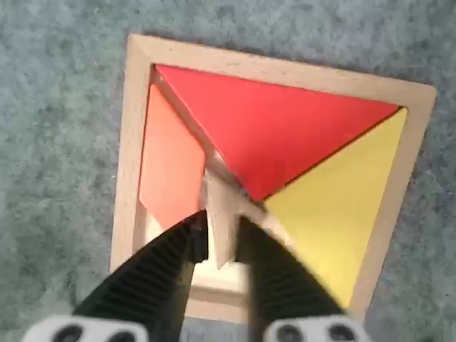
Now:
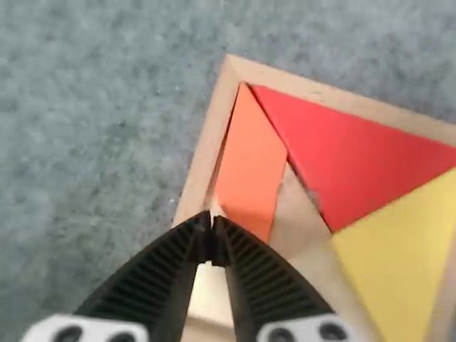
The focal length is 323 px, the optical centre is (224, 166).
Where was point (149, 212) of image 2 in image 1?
[93, 189]
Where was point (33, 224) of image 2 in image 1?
out of view
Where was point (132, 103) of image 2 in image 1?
[53, 84]
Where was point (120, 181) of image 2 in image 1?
[60, 163]
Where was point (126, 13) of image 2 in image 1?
out of view
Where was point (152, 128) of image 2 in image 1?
[78, 108]
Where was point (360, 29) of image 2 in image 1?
out of view
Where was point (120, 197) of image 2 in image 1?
[64, 178]
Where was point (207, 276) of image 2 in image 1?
hidden
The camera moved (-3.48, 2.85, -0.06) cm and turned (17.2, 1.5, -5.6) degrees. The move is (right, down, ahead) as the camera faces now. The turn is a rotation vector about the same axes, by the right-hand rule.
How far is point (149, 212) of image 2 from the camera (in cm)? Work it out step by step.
Match in image 1: (93, 189)
Lens distortion: small
Without the rotation = (93, 189) rotated by (-17.2, -1.5, 5.6) degrees = (67, 278)
Disparity in x = 67 − 149 = -82 px
Pixels from centre = 67 − 224 = -157 px
Depth = (focal length × move right − pixels from centre × move ahead) / disparity = (323 × (-3.48) − (-157) × (-0.06)) / (-82) = (-1124.04 − 9.42) / (-82) = -1133.46 / (-82) = 13.8 cm
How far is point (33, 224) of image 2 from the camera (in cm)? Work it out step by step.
Match in image 1: out of view, so can't triangulate
Estimated depth ≈ 14.1 cm
